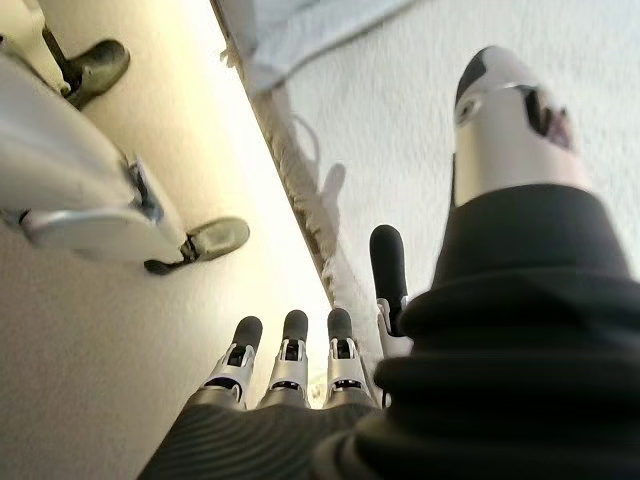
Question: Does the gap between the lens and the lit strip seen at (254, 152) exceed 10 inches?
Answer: Yes.

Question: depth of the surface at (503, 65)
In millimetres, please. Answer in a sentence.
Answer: The surface at (503, 65) sits 76 millimetres from the camera.

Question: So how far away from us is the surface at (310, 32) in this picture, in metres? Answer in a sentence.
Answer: From the viewpoint of this photo, the surface at (310, 32) is 0.337 metres away.

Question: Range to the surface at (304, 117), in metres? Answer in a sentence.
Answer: From where the picture was taken, the surface at (304, 117) is about 0.367 metres away.

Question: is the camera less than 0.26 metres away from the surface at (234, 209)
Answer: No.

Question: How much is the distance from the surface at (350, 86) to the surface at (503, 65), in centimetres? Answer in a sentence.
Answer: The 3D distance between the surface at (350, 86) and the surface at (503, 65) comes to 29.9 centimetres.

